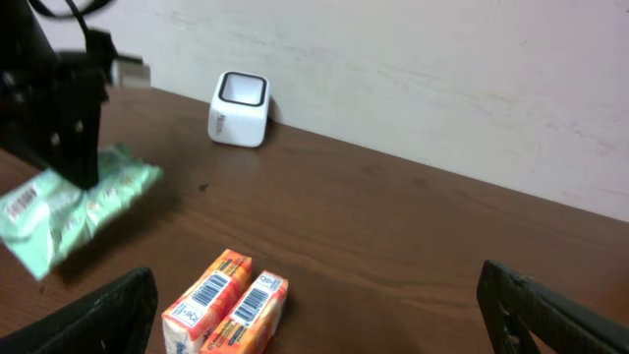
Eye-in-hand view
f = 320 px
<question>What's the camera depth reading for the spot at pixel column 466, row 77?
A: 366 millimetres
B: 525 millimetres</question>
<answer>B</answer>
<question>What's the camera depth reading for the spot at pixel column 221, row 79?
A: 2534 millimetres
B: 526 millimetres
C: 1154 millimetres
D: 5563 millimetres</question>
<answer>B</answer>
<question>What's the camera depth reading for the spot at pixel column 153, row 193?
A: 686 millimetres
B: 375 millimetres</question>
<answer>B</answer>
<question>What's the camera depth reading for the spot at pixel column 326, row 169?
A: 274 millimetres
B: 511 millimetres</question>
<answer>B</answer>
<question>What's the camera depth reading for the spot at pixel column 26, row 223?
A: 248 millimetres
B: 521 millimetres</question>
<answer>A</answer>
